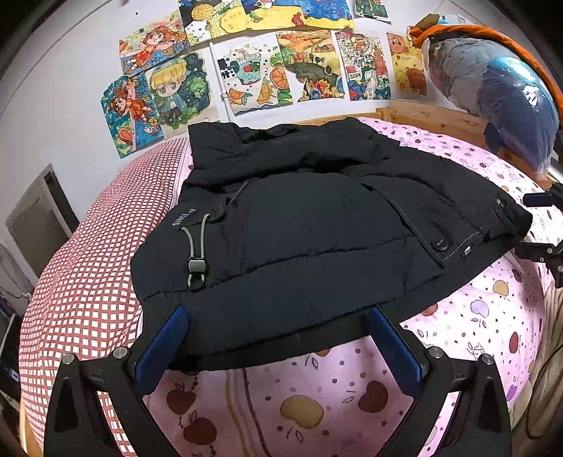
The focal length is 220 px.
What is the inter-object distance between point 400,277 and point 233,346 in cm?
11.1

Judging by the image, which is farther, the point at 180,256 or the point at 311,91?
the point at 311,91

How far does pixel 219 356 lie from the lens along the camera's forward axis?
11.0 cm

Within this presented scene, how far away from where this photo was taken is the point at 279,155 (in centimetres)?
36.0

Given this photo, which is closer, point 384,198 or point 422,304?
point 422,304

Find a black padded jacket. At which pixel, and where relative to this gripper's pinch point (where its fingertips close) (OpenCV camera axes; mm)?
(310, 229), offset (21, -45, 8)

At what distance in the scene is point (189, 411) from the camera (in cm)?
8.9

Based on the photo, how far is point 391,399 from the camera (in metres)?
0.082

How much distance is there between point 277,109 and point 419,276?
2.969 ft

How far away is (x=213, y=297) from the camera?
0.392 ft

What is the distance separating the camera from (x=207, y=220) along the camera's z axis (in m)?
0.149

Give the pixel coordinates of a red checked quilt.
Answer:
[88, 267]

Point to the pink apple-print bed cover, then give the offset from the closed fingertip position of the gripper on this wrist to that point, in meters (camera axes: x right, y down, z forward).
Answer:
(317,397), offset (0.021, 0.046, -0.039)

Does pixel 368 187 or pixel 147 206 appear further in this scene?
pixel 147 206

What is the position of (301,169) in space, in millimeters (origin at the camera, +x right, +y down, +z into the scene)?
(40, -130, 361)

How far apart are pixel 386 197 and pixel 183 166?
0.402 m

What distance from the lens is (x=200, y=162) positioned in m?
0.387

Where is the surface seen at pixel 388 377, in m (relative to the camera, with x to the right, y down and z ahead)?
(0.061, 0.074, 0.092)

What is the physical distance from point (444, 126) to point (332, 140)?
0.576 metres

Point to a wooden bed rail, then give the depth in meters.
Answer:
(433,116), 0.568 meters

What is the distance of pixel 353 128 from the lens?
0.519 metres
